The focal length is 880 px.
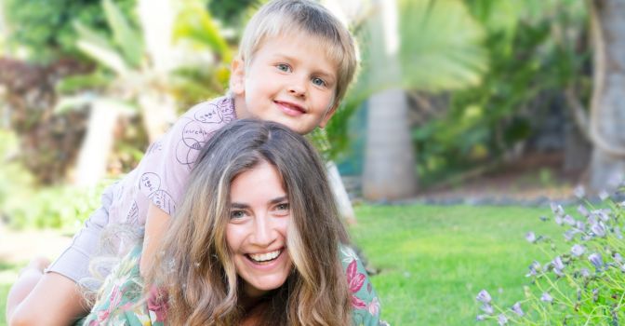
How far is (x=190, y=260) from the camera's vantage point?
264 cm

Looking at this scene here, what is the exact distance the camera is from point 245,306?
2.83 m

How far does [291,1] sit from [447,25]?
811 cm

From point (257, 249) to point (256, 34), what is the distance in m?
0.85

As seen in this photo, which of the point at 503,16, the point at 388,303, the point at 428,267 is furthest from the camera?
the point at 503,16

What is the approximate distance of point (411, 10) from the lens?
1114cm

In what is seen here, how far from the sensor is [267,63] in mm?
3008

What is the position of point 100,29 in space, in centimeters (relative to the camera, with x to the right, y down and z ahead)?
(-381, -240, 1582)

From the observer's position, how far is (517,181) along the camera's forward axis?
46.3 feet

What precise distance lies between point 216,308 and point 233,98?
0.91m

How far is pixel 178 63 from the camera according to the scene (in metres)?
13.6

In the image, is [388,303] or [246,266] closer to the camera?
[246,266]

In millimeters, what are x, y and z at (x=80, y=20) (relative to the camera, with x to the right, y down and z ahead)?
(-4084, -2513, 15453)

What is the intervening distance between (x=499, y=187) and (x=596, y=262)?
1121 cm

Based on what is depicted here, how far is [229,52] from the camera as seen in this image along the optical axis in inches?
352

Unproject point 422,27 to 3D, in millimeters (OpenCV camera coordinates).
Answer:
(1372, -1684, 10930)

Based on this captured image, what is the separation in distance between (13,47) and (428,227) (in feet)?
42.0

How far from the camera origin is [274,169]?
2.62 meters

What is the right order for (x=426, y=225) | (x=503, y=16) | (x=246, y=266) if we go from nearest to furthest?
(x=246, y=266), (x=426, y=225), (x=503, y=16)

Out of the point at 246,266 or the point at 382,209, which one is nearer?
the point at 246,266

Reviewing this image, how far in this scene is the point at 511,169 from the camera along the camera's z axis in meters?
15.4

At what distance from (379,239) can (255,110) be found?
3.34m
